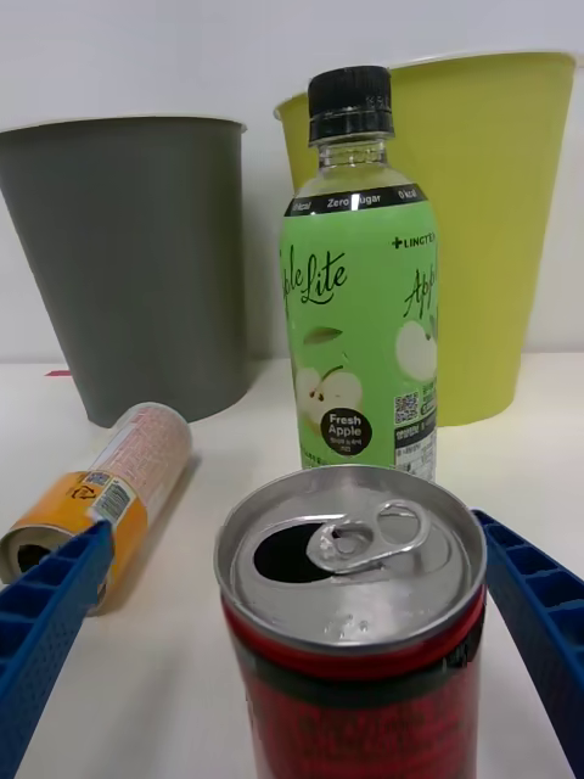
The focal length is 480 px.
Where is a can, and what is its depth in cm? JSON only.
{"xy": [346, 621], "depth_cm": 7.6}
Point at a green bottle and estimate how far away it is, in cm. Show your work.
Position in the image: (359, 280)
Endpoints: (281, 273), (436, 273)
Size in pixels = 436 - 281 = 155 px
True size ≈ 5.8 cm
Distance from the camera = focal length × true size / size in pixels = 480 × 5.8 / 155 = 18.0 cm
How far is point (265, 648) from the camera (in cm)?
7.8
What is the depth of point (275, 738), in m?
0.09
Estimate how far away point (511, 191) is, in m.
0.29
